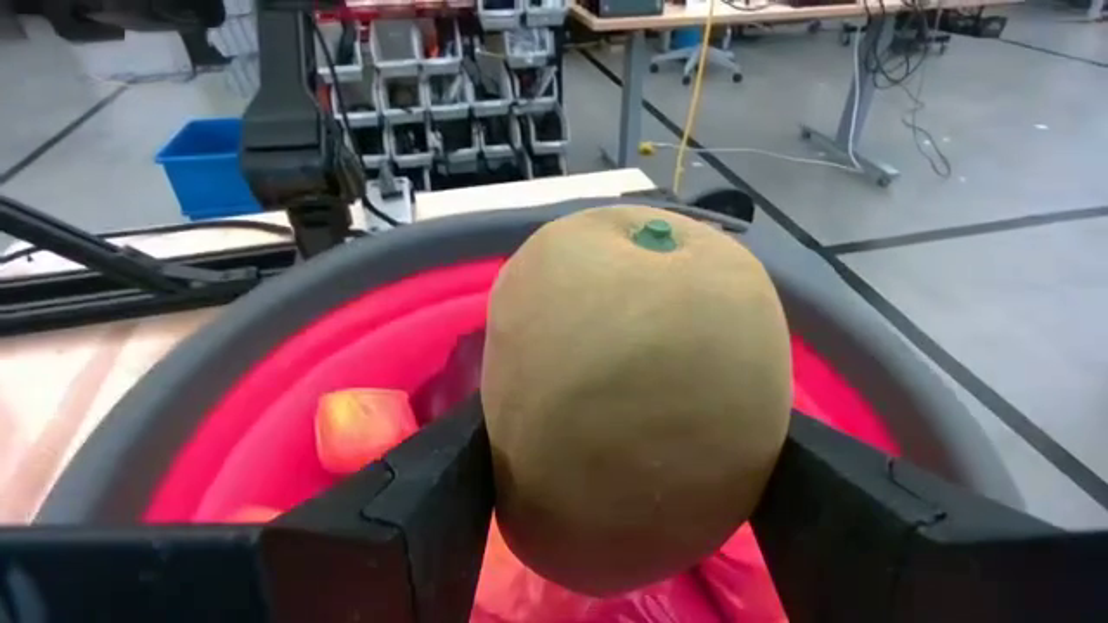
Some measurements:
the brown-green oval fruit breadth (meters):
0.04
